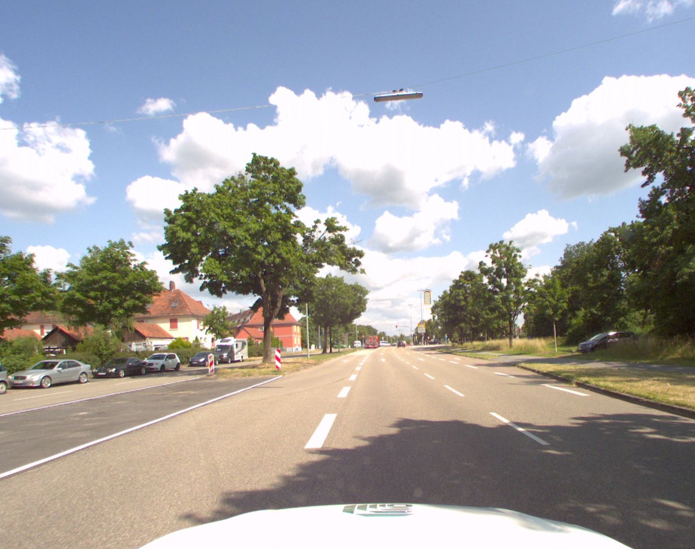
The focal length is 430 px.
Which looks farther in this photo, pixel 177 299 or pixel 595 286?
pixel 177 299

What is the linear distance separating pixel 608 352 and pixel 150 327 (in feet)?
178

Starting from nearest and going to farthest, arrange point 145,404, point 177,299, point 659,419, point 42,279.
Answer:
1. point 659,419
2. point 145,404
3. point 42,279
4. point 177,299

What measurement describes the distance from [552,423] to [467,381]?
854cm

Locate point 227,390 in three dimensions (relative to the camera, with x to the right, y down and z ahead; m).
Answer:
(-4.12, 3.96, 14.60)

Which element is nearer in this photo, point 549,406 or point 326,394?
point 549,406

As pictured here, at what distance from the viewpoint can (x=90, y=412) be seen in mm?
10543

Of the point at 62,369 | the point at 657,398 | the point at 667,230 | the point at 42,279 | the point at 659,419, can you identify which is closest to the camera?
the point at 659,419

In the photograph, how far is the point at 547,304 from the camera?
36179mm

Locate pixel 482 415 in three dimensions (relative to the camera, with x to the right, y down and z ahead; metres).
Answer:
(2.77, 2.83, 8.25)

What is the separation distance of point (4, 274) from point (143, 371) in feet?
37.0

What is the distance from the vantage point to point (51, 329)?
63987mm

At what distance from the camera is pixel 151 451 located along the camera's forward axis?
238 inches

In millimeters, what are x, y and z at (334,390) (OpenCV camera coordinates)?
(-371, 3683, 13318)

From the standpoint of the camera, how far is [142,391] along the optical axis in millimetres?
16209

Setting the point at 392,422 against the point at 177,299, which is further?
the point at 177,299

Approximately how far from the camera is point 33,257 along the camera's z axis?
85.3 ft

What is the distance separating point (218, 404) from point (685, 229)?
24.7 meters

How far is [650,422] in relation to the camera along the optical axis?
7.20m

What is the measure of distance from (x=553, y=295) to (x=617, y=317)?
16223mm

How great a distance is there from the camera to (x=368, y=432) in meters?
6.92

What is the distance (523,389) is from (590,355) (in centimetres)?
1796

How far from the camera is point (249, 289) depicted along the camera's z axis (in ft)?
98.0
